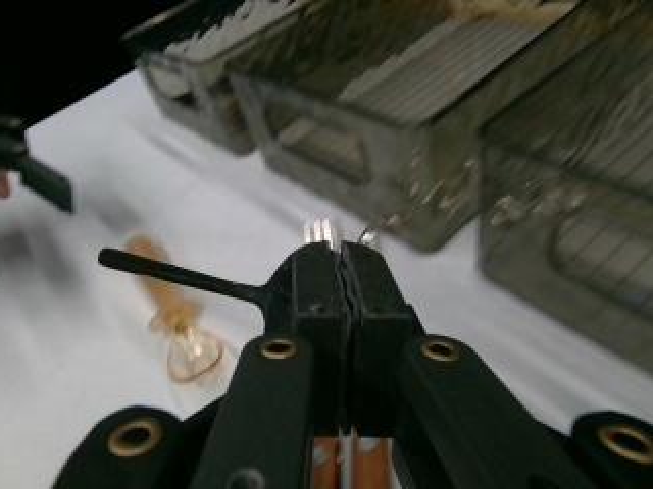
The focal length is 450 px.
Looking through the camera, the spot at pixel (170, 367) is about 21.5 cm away.
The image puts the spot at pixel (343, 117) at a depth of 20.1 cm.
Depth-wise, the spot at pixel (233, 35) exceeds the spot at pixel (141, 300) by 19.0 cm.
